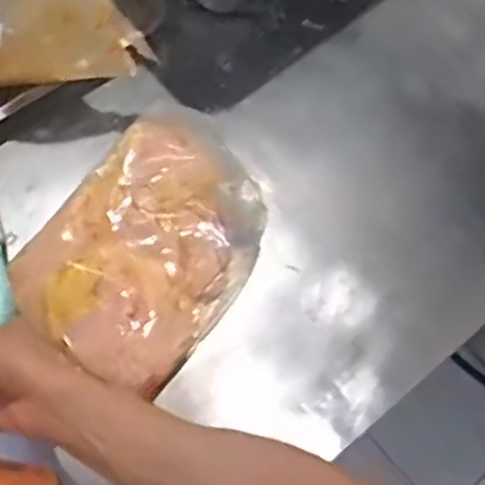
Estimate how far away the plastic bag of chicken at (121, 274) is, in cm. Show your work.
Opposite edges: (229, 152), (64, 351)
Actual size ≈ 24.6 cm
Size in the image = √((229 - 64)² + (351 - 152)²) = 259 px
Focal length ≈ 740 px
Depth = focal length × actual size / size in the image = 740 × 24.6 / 259 = 70.3 cm
